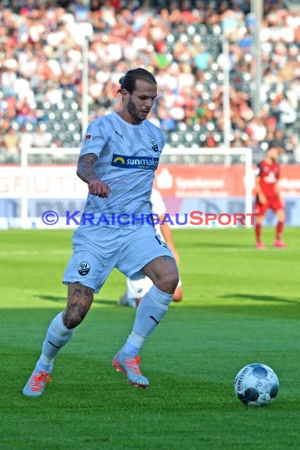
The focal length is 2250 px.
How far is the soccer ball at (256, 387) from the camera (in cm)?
1357.8
